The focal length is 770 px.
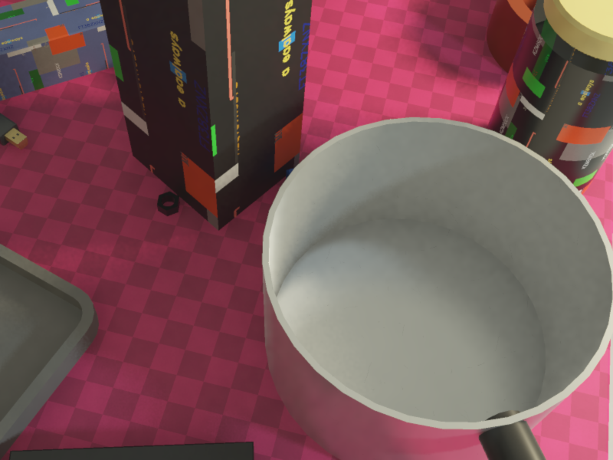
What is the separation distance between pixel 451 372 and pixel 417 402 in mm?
27

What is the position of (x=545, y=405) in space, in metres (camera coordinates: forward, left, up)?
(0.332, -0.102, -0.075)

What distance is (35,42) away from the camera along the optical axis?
1.644 ft

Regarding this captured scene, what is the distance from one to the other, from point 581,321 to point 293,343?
0.157 meters

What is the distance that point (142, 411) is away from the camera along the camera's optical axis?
1.368ft

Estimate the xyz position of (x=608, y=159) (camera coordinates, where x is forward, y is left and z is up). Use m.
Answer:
(0.529, -0.207, 0.048)

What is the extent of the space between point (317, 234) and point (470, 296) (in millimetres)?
98

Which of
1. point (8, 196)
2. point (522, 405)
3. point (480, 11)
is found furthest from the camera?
point (480, 11)

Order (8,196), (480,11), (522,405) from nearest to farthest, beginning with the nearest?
(522,405)
(8,196)
(480,11)

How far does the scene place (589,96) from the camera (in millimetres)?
411

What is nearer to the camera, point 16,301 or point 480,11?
point 16,301

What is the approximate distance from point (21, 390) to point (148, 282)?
0.092 m

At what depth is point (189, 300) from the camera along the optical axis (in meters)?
0.454

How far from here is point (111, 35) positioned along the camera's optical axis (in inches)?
16.27

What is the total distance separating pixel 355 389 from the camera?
0.426m

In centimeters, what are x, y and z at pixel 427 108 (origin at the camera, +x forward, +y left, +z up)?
(54.4, -8.5, 8.5)

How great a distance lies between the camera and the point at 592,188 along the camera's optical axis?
515 mm

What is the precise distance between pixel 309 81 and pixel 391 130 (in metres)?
0.152

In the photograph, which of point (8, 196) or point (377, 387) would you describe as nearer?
point (377, 387)

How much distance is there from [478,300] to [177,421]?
18.8 cm

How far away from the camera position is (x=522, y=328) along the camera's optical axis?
45.2 centimetres

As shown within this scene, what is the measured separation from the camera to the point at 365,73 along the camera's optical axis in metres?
0.558
